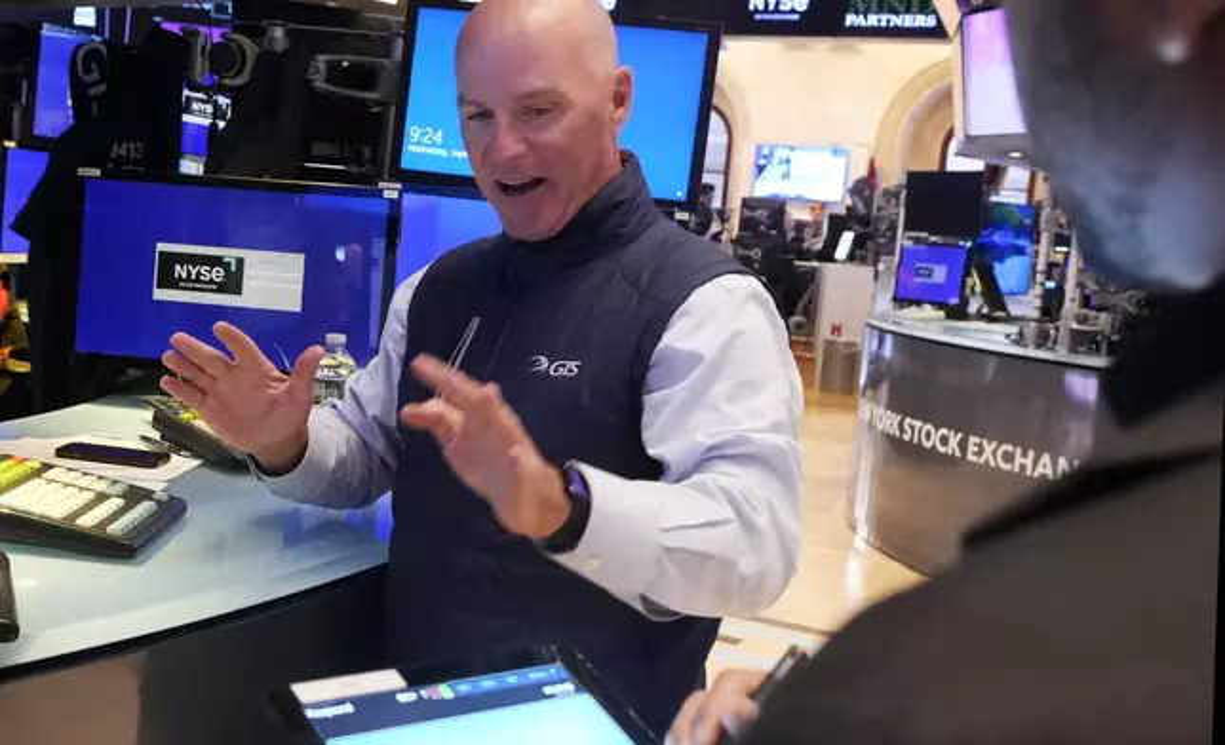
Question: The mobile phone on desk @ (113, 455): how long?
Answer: 0.14 m

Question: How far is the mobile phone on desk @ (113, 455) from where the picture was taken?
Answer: 2.47 m

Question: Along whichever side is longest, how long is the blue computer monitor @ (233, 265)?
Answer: 0.44 m

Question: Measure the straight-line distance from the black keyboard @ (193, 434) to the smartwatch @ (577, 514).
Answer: 0.87 m

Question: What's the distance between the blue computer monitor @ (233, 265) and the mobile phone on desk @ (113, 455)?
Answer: 0.42 m

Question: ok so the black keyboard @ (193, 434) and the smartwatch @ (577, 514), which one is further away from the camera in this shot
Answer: the black keyboard

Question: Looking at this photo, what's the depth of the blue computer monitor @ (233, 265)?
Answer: 2.79 m

